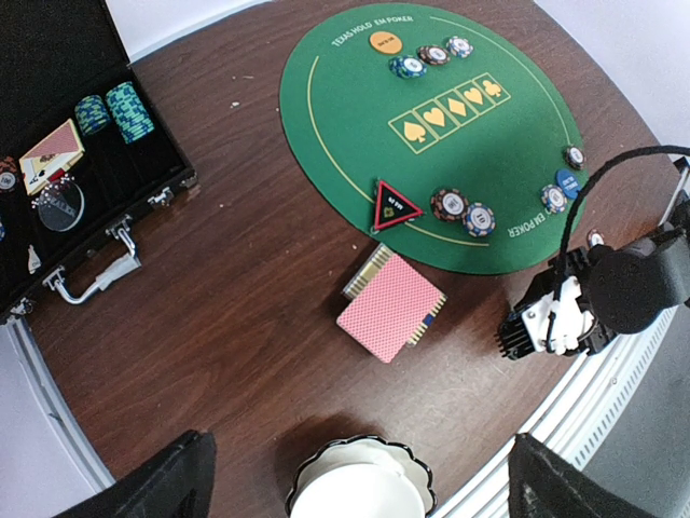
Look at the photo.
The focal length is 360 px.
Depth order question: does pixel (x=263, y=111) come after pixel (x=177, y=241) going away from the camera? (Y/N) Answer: Y
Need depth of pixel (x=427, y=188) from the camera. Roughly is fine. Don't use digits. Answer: Forty-two centimetres
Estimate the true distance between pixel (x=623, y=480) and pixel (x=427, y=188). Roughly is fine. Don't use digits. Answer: Fifty-two centimetres
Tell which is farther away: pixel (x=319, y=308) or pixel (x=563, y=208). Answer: Pixel (x=563, y=208)
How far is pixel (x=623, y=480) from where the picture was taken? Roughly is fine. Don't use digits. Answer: Thirty-seven centimetres
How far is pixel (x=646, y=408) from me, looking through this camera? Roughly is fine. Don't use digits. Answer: Forty-one centimetres
